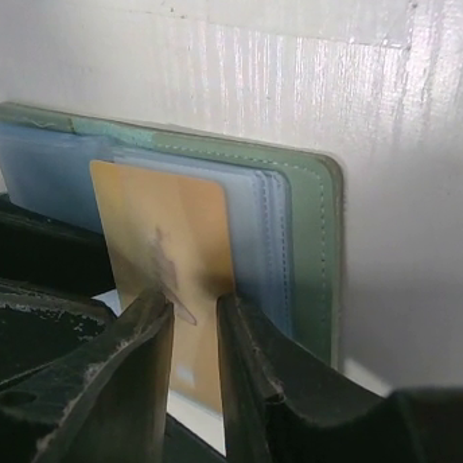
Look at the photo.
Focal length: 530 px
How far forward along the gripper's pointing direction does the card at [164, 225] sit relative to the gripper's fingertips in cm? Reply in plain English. The forward offset of the card at [164, 225] from the gripper's fingertips along the gripper's pointing direction is 2.3 centimeters.
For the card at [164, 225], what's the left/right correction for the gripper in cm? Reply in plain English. Seen from the wrist camera, the card at [164, 225] is offset from the fingertips by 1.0 centimeters to the left.
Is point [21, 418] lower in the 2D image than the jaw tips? Yes.
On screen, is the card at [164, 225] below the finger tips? No.
